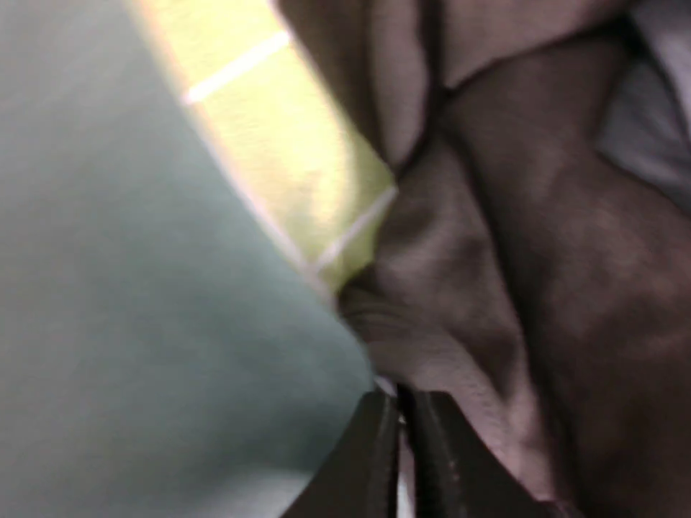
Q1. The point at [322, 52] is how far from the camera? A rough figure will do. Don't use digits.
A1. Seventeen centimetres.

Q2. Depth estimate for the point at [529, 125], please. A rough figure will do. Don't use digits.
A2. Fifteen centimetres.

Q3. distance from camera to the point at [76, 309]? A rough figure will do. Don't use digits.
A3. Thirteen centimetres.

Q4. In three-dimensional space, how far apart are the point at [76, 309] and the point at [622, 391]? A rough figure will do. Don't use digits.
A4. Twelve centimetres.

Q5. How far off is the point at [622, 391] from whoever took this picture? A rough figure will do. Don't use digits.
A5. Fifteen centimetres.

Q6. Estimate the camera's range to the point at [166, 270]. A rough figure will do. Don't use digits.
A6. Fourteen centimetres.

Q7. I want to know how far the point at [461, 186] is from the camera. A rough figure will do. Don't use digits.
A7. Sixteen centimetres.

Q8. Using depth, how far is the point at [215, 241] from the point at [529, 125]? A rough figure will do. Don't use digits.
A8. Eight centimetres.

